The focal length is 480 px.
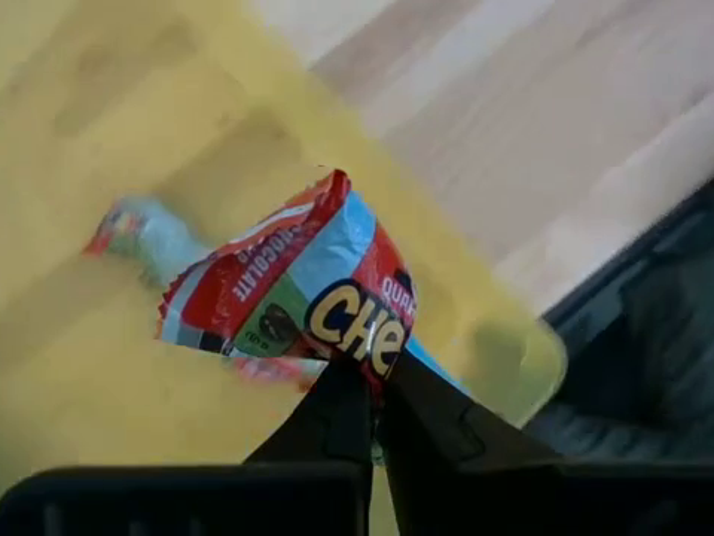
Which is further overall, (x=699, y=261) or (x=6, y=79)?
(x=699, y=261)

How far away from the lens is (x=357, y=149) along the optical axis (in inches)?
9.31

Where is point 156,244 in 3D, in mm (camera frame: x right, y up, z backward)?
(-90, 10, -211)

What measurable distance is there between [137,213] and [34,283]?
0.193ft

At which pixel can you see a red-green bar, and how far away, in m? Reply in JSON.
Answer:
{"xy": [293, 285], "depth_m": 0.087}

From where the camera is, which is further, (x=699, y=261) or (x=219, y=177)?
(x=699, y=261)

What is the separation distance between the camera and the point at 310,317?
0.087m

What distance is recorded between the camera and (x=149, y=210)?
212mm

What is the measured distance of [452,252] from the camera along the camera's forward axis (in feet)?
0.871

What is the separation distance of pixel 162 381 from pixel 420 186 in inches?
6.38

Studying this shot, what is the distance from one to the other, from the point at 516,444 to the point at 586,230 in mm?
248

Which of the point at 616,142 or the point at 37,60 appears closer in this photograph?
the point at 37,60

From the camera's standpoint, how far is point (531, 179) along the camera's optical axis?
10.44 inches

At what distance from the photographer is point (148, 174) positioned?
213mm

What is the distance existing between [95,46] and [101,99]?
0.83 inches

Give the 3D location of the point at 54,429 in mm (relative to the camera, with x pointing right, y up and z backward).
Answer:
(-138, -74, -208)

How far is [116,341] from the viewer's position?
22.2 cm

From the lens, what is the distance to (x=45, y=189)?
0.671 ft
